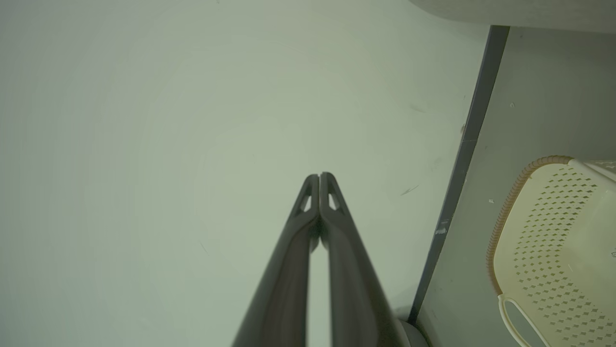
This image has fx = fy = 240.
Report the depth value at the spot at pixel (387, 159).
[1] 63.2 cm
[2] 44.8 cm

1

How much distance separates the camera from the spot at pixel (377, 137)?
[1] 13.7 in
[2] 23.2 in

2

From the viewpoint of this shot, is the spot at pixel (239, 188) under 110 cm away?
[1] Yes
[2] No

1

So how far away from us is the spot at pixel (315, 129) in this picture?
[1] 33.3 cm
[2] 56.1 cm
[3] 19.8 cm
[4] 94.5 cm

2

